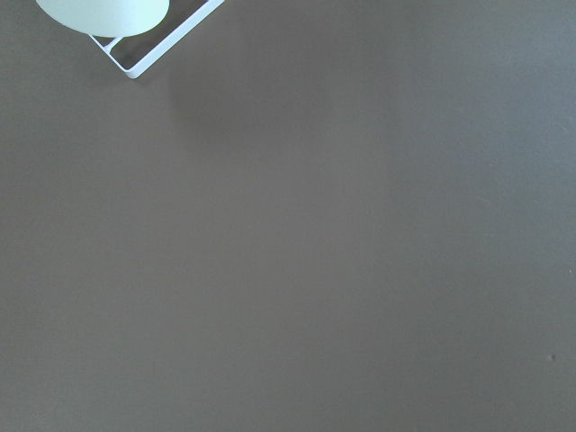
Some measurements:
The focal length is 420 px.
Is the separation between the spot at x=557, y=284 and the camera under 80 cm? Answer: yes
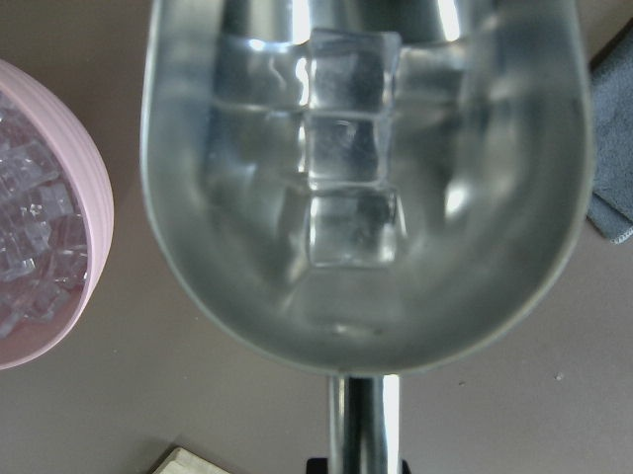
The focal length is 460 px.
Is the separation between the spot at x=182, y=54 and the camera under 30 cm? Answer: yes
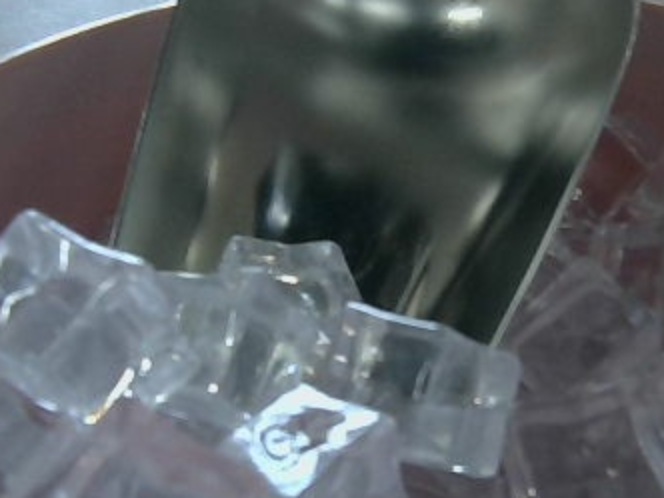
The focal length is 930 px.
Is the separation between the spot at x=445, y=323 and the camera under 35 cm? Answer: yes
